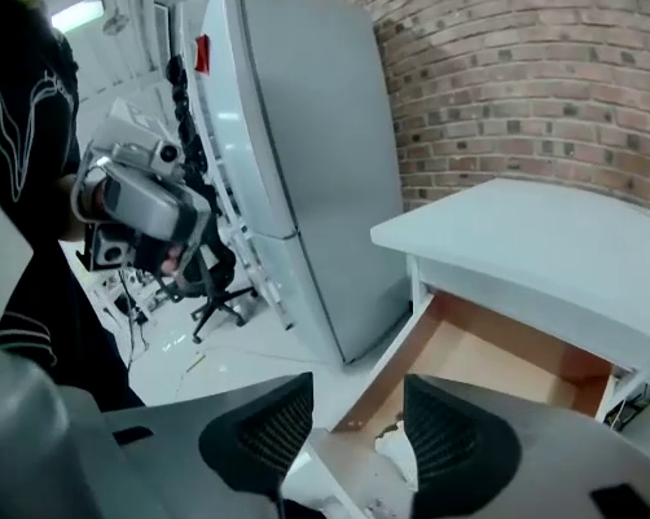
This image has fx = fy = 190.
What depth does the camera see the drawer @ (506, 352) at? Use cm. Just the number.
23.2
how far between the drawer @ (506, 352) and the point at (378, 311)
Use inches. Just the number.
27.5
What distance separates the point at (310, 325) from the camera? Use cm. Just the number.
79.3
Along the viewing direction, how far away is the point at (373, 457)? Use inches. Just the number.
9.3
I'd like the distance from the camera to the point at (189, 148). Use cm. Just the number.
97.4
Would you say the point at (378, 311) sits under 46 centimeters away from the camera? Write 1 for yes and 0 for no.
0
